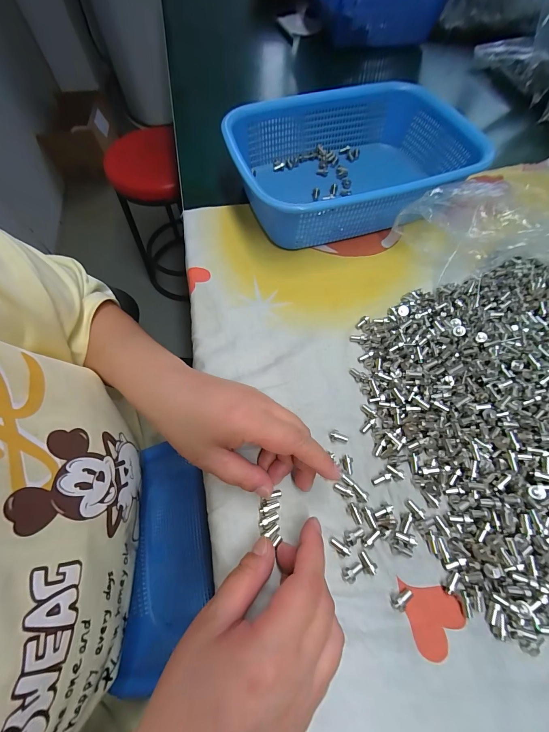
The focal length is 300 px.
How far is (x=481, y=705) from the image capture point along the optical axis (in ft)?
0.618

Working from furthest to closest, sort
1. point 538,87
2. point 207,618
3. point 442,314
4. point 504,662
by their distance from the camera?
point 538,87 > point 442,314 > point 504,662 > point 207,618

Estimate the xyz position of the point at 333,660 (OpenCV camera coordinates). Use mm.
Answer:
(34, 169, 174)

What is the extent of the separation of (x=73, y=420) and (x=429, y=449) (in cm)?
27.8

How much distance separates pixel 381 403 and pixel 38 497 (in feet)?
0.851

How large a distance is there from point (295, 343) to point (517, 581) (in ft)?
0.803

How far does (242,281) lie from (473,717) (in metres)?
0.386

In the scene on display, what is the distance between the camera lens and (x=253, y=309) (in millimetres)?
328

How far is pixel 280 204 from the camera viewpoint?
0.296 metres

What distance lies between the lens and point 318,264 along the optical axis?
354 millimetres

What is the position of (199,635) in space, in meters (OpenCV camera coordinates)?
(-0.042, 0.150, 0.168)

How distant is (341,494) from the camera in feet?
0.796

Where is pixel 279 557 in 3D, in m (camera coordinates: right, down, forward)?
(0.003, 0.138, 0.218)

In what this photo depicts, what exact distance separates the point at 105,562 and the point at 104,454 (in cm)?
7.6

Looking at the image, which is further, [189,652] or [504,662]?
[504,662]

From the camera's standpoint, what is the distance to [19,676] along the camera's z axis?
0.158 metres

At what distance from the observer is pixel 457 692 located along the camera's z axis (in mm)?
191

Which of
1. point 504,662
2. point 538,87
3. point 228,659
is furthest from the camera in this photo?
point 538,87

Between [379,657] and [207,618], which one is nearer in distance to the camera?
[207,618]

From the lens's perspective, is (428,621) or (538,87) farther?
(538,87)

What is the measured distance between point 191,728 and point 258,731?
0.031m

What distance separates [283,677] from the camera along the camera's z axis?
147 millimetres

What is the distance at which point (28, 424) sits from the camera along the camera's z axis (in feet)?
0.616
